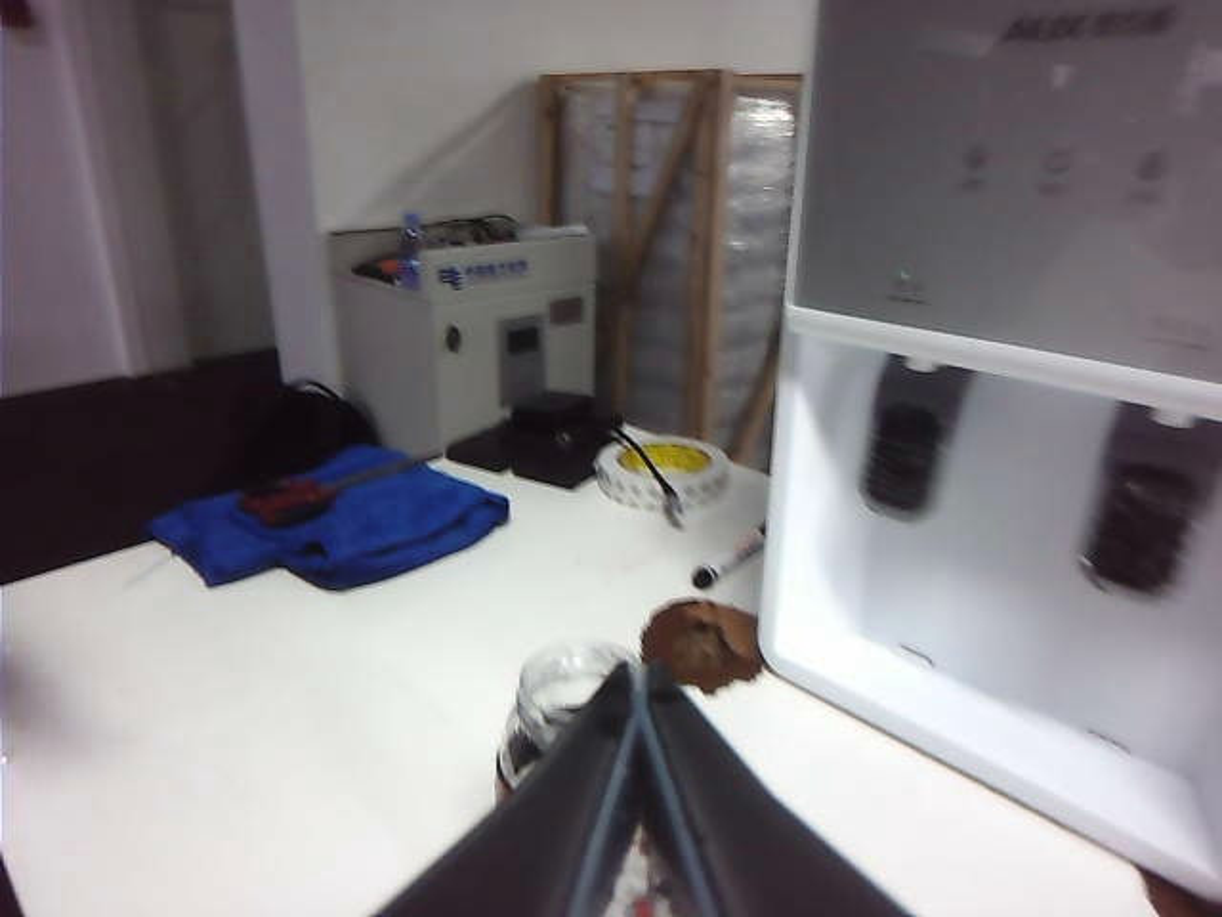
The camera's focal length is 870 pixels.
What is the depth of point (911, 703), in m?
0.462
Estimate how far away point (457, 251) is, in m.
1.915
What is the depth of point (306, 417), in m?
2.188
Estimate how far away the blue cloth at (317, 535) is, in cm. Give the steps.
True size ≈ 24.2 cm
Opposite edges: (180, 555), (507, 509)
Apparent size = √((507 - 180)² + (555 - 509)²) = 330 px
Distance = focal length · true size / apparent size = 870 · 24.2 / 330 = 63.8 cm
